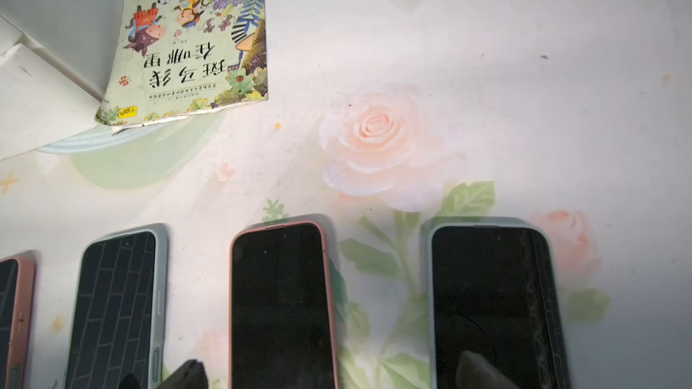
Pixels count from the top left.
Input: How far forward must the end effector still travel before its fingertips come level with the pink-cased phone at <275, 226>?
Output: 11.8cm ahead.
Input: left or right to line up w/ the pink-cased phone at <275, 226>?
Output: For the pink-cased phone at <275, 226>, it's left.
